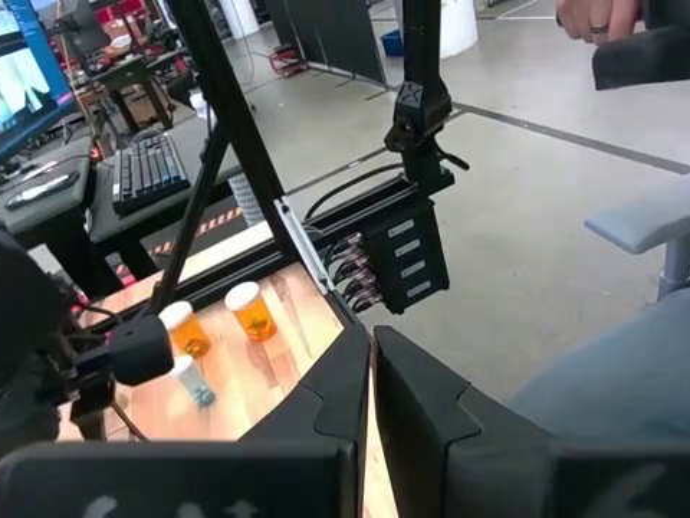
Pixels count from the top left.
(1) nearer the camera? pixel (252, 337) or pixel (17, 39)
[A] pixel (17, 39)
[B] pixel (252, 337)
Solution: B
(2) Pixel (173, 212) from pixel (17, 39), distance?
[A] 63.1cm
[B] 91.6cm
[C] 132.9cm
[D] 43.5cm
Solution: A
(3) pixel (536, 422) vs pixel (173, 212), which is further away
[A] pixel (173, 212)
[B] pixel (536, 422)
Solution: A
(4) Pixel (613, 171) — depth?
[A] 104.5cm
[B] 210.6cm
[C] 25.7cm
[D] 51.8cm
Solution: B
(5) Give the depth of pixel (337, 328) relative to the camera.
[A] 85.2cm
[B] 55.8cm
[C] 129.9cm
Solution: B
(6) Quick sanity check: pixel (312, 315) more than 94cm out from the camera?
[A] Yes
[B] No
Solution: B
